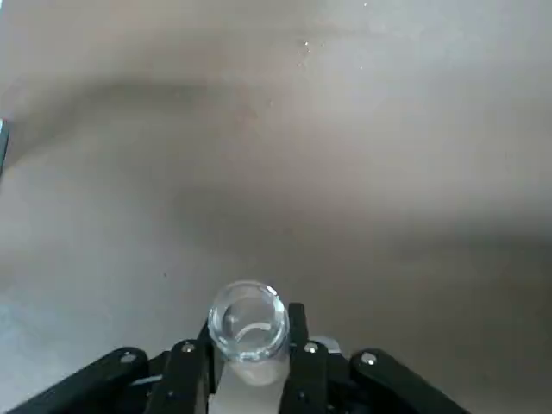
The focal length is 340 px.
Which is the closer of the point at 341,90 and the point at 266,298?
the point at 266,298

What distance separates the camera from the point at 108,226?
1.075ft

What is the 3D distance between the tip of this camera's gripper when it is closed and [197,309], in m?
0.17

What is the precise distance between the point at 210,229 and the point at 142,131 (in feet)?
0.42

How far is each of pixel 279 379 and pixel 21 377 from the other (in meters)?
0.29

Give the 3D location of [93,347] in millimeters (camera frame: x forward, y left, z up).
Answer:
(308, 171, -126)

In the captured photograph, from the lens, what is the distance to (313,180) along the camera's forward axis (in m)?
0.32

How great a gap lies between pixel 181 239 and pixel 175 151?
90 millimetres

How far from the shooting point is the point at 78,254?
0.33 meters

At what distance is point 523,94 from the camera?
1.068 feet

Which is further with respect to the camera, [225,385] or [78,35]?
[78,35]

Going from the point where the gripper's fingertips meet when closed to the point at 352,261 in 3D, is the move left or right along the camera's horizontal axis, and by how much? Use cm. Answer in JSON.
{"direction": "right", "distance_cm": 7.7}

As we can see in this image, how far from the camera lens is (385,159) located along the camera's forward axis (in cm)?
32.2

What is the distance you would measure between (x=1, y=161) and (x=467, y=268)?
471 millimetres

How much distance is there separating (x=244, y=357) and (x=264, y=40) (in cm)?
33.2

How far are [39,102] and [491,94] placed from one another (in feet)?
1.54

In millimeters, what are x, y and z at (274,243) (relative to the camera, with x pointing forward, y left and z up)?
(315, 3, -30)

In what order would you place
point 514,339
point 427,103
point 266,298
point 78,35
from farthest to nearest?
point 78,35 → point 427,103 → point 514,339 → point 266,298

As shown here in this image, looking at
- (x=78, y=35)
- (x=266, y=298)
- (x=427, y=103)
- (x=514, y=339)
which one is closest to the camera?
(x=266, y=298)

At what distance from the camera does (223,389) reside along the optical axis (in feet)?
0.97

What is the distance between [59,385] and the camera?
91 mm

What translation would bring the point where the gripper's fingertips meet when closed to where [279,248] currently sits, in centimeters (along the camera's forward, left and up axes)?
(15.7, -1.0, 1.6)

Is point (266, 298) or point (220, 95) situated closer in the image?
point (266, 298)

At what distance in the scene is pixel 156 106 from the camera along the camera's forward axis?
0.35 metres

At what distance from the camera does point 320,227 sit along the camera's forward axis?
31.4 centimetres

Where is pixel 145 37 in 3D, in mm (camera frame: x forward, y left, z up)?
(364, 145, 191)

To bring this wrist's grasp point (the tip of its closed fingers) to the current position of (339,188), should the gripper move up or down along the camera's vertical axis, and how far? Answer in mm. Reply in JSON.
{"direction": "up", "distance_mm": 73}
